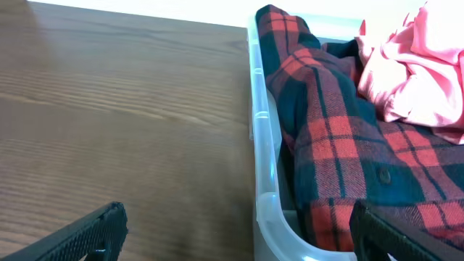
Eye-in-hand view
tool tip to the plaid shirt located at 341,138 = 0.091 m
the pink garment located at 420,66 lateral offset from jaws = 0.141 m to the right
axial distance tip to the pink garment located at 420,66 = 0.108 m
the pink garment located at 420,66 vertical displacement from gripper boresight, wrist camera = 0.039 m up
